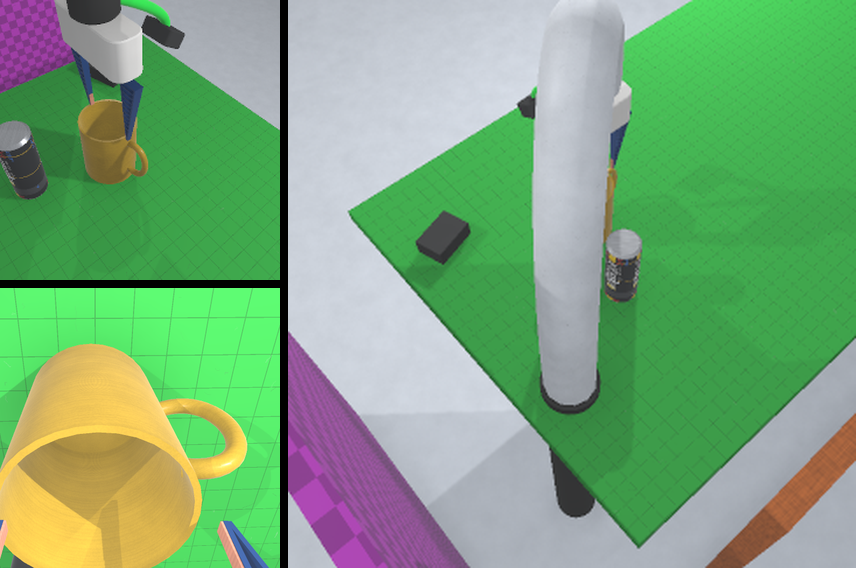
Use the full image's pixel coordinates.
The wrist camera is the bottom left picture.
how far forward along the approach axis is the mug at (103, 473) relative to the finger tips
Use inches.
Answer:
Still 3.2 in.
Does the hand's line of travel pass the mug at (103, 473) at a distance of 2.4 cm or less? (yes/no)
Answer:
No.
